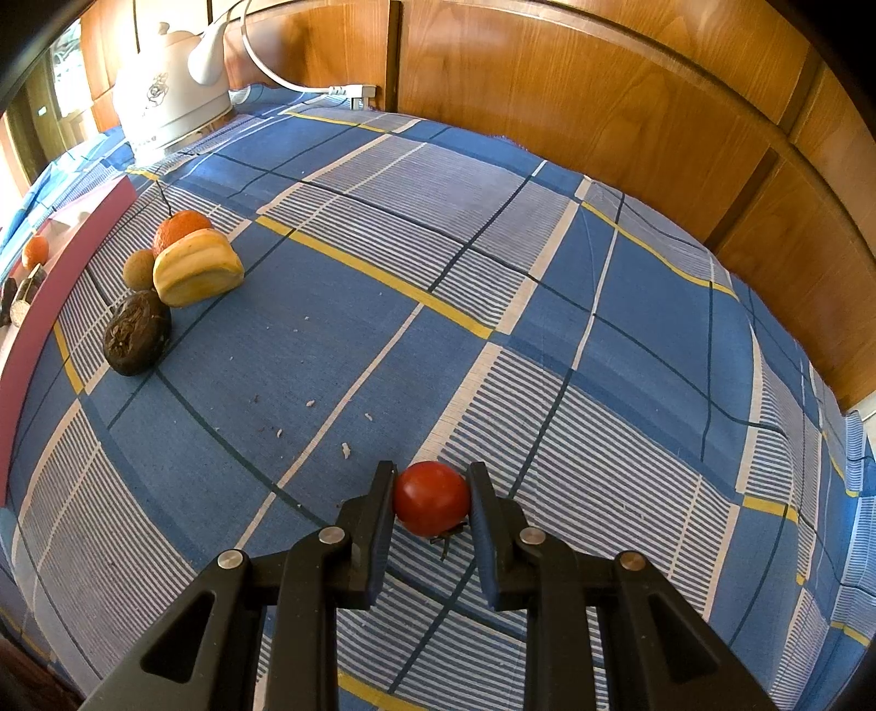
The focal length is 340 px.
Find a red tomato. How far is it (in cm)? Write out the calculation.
Location: (430, 497)
Edge pixels: (408, 467), (453, 527)
Size in pixels = √((453 − 408)² + (527 − 467)²) = 75 px
Physical size ≈ 2.5 cm
Depth = focal length × physical size ÷ size in pixels = 340 × 2.5 ÷ 75 = 11.3 cm
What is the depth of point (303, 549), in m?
0.070
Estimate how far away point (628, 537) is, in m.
0.117
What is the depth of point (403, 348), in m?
0.146
